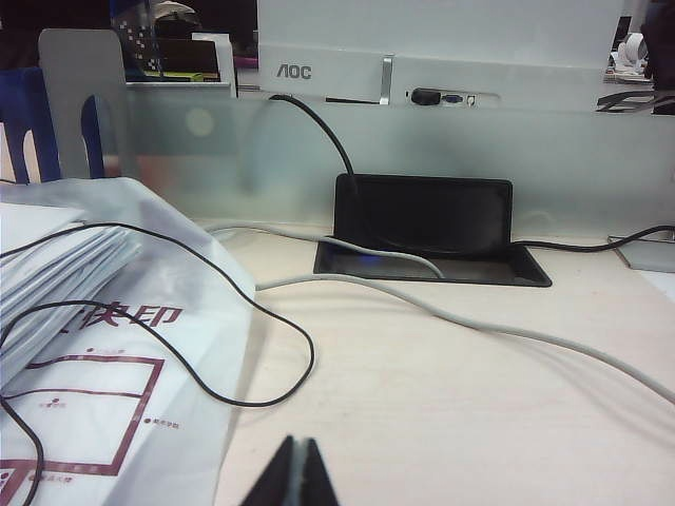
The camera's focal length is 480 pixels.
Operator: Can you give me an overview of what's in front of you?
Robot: I'm looking at a pale desk with a frosted divider along its back and a black recessed compartment with its lid flipped up. Black and light grey cables run across the desk, and a white plastic bag with dark red printing and a stack of papers lies on the left. Behind the divider is the back of a white AOC monitor.
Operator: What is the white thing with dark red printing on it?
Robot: A plastic bag.
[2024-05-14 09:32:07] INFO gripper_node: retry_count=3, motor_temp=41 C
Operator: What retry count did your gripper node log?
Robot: The gripper node logged a retry count of 3.
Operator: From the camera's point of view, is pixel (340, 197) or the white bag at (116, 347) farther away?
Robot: pixel (340, 197)
